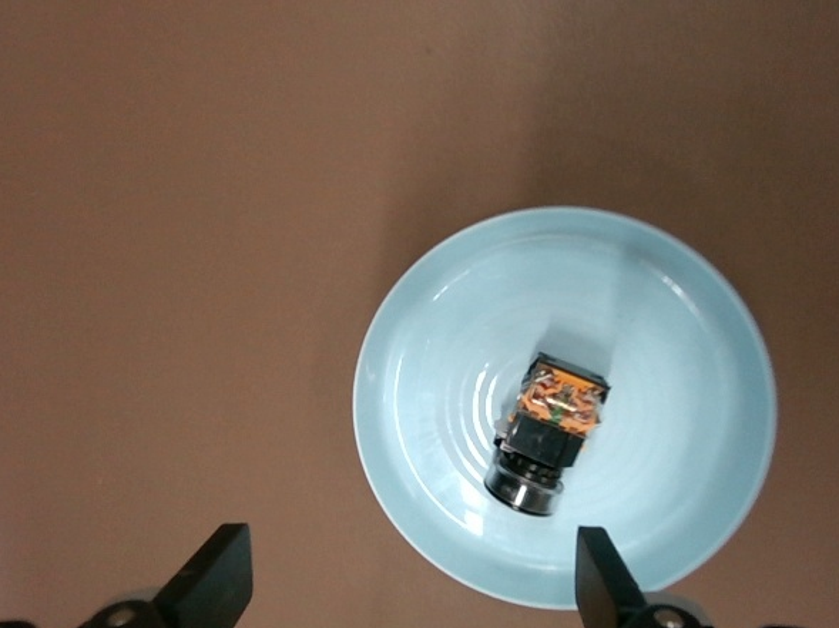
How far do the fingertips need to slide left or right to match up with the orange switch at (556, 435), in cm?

Right: 5.6 cm

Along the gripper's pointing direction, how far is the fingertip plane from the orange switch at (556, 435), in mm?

Roughly 73 mm

